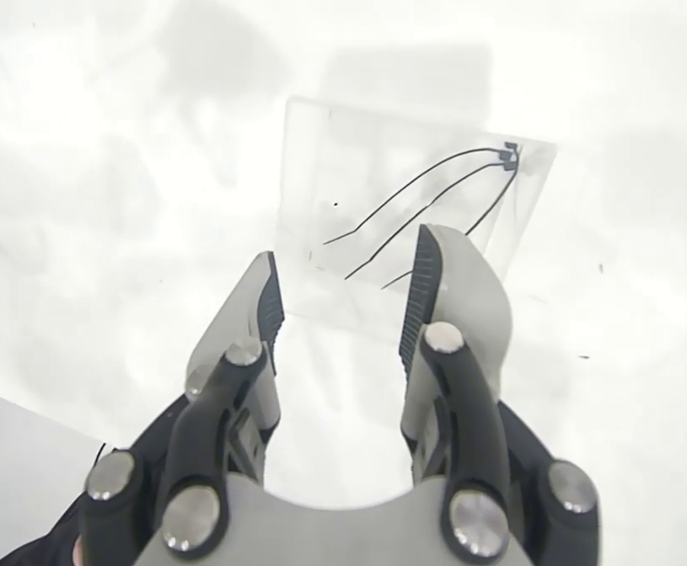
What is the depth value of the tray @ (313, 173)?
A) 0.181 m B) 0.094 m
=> A) 0.181 m
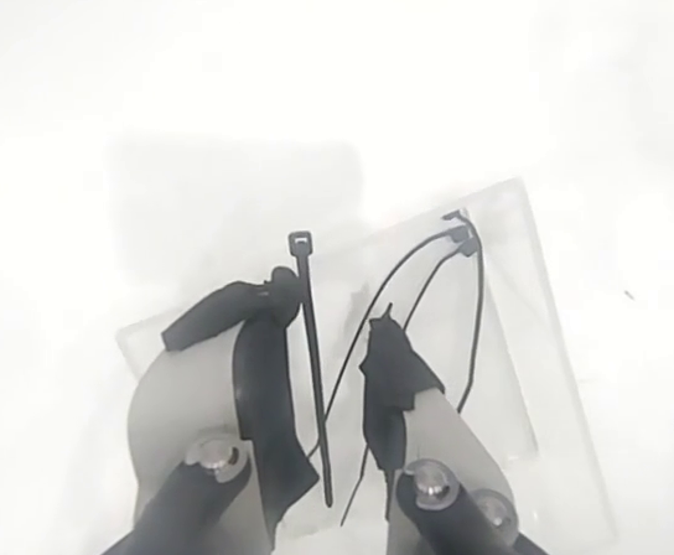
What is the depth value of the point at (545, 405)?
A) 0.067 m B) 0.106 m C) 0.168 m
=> C) 0.168 m
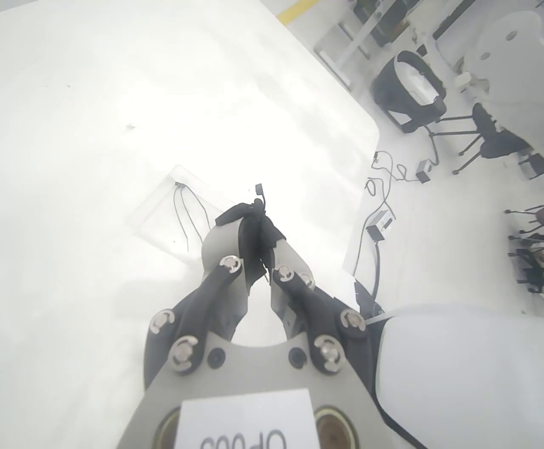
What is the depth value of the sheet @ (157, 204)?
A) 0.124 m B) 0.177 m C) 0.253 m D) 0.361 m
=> C) 0.253 m
